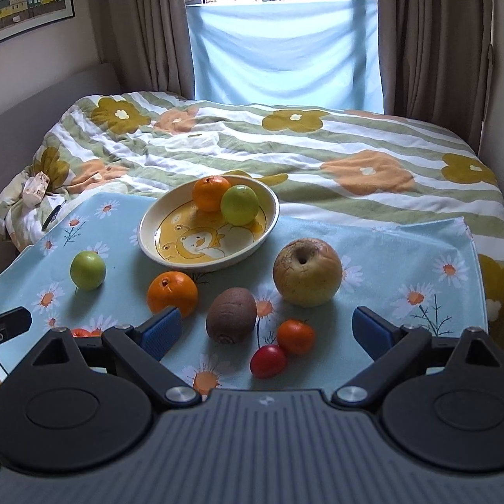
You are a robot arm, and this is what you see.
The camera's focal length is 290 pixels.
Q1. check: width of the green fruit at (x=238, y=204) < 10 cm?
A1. Yes.

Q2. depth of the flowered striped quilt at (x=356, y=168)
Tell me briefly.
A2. I'd say 84.2 cm.

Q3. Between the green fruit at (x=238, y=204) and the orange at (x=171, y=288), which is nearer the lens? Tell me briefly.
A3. Looks like the orange.

